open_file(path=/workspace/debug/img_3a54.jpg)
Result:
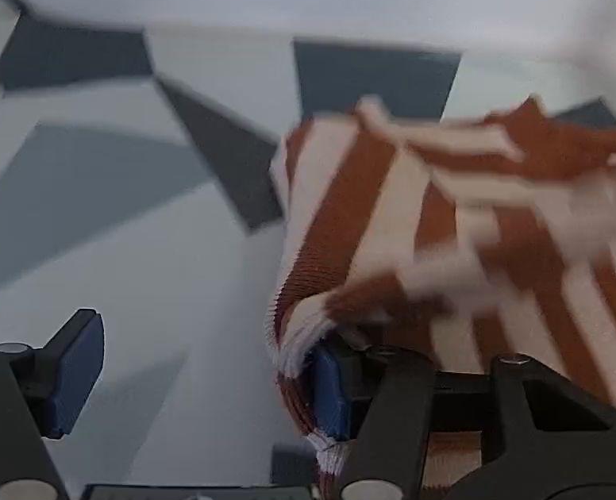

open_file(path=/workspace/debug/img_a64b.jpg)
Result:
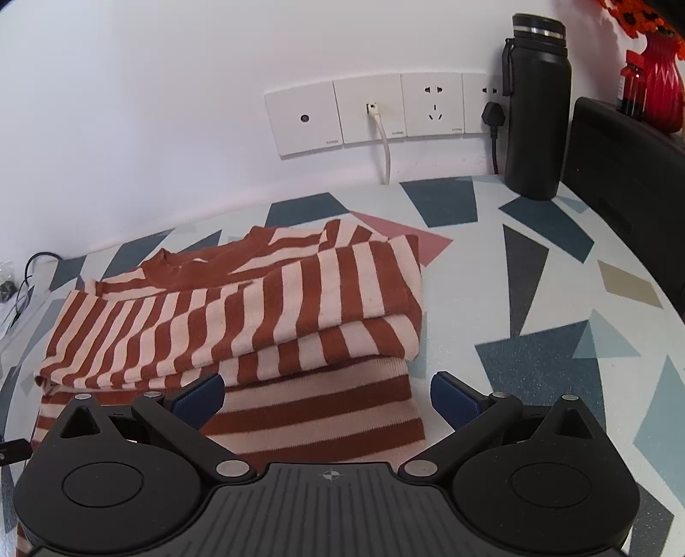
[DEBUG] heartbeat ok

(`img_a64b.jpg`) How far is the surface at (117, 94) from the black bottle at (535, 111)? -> 54.6 cm
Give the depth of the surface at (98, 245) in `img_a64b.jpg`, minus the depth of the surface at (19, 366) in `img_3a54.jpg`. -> 36.9 cm
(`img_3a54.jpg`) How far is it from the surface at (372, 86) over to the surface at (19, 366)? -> 27.2 cm
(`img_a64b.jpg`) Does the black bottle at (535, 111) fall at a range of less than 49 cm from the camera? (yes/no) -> yes
